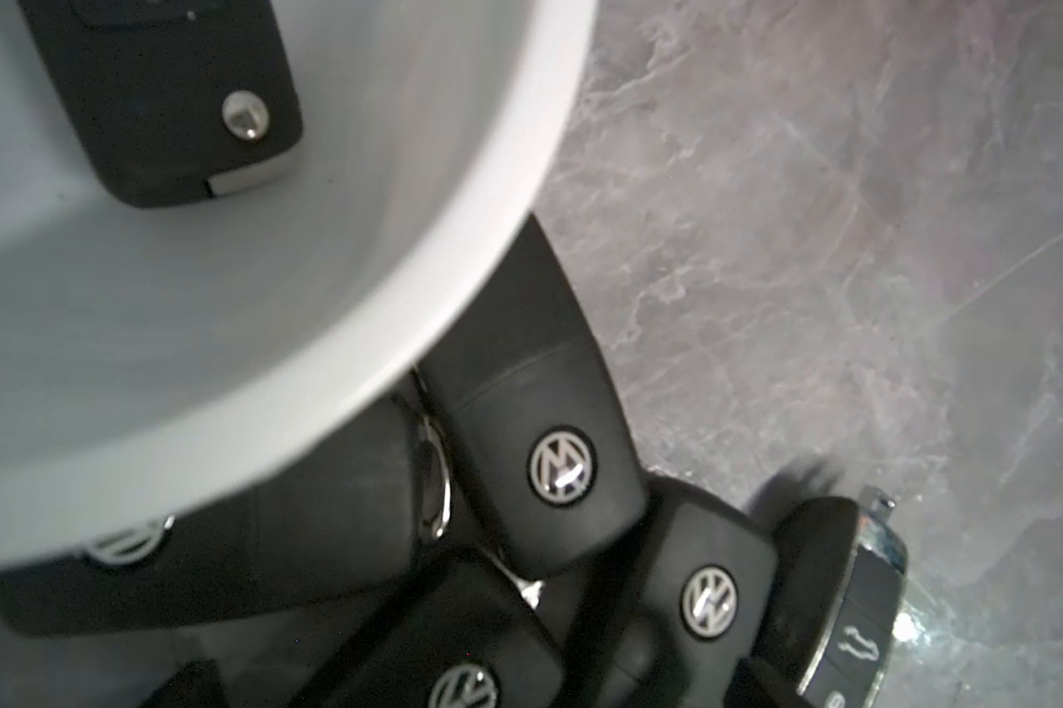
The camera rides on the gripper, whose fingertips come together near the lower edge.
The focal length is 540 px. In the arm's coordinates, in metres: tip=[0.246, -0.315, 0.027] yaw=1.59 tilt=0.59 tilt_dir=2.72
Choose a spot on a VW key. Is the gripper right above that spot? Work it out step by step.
VW key: pixel (456, 699)
Going straight down, the gripper lands at: (485, 688)
Error right in the picture ≈ -0.006 m
Error up in the picture ≈ 0.001 m
Picture right, in the arm's axes = (cos(yaw), sin(yaw)) = (cos(1.59), sin(1.59)) = (-0.019, 1.000)
Picture up, in the arm's axes = (-sin(yaw), cos(yaw)) = (-1.000, -0.019)
Move = error right * picture right + error up * picture up = -0.006 * (-0.019, 1.000) + 0.001 * (-1.000, -0.019) = (-0.001, -0.006) m
Goal = tip + move = (0.246, -0.315) + (-0.001, -0.006) = (0.245, -0.321) m
Distance to move = sqrt((-0.001)^2 + (-0.006)^2) = 0.006 m
Lined up (within 0.02 m)? 0.006 < 0.02, so yes
